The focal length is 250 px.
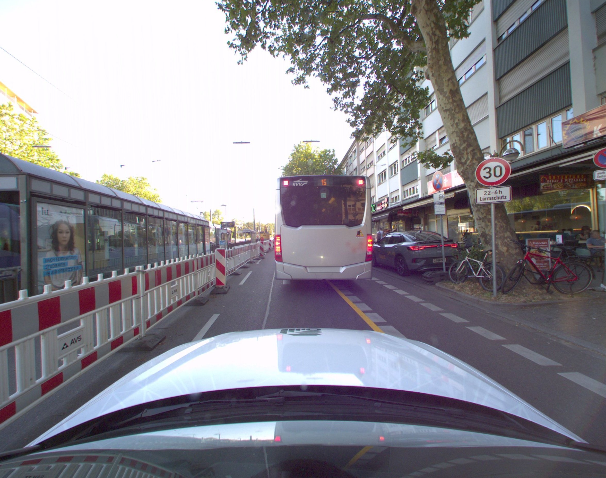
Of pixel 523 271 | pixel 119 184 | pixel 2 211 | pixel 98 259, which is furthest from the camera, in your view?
pixel 119 184

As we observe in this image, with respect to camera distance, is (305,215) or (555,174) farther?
(555,174)

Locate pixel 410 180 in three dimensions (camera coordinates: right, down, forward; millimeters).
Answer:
(9029, -4932, 21156)

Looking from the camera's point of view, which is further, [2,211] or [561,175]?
[561,175]

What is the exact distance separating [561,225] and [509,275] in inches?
598

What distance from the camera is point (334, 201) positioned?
632 centimetres

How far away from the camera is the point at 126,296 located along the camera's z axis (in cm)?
321

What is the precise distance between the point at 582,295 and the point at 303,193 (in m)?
6.24

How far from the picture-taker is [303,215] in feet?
20.8

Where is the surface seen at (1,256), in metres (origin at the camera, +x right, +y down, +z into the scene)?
(-7.24, 0.41, 5.84)

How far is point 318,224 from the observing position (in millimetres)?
6379

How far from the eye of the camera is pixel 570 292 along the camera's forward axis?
5523 mm

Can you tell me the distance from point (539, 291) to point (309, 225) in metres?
5.23

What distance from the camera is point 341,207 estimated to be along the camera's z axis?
6.34 metres

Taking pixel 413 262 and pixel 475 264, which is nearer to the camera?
pixel 475 264

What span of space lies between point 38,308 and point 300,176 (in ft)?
19.4

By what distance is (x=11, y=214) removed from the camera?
6107mm

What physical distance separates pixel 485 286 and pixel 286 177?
5.33m

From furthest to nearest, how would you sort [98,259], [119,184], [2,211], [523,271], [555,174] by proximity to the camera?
[119,184]
[555,174]
[2,211]
[523,271]
[98,259]

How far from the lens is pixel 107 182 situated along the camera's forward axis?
186ft

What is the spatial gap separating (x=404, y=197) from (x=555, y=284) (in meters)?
18.3

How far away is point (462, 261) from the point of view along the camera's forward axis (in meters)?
6.78

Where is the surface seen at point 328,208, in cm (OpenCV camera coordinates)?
(62, -76, 632)
